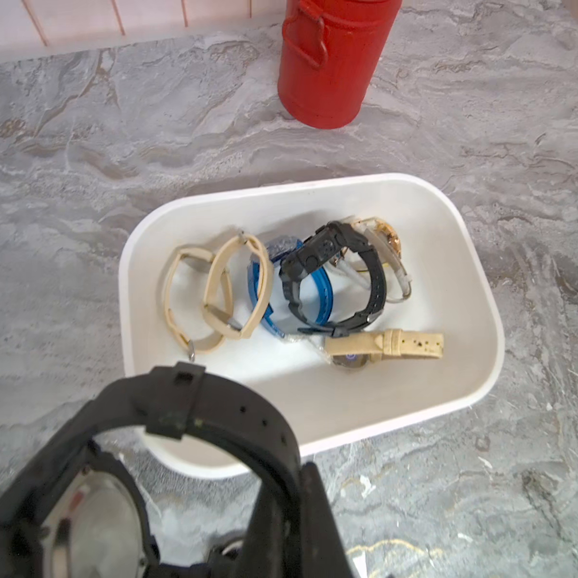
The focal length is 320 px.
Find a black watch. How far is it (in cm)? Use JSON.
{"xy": [334, 235], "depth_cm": 21.6}
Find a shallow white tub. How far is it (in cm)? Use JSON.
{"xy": [321, 398], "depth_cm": 24.9}
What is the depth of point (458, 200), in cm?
32.8
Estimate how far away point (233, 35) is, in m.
0.346
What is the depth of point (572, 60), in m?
0.423
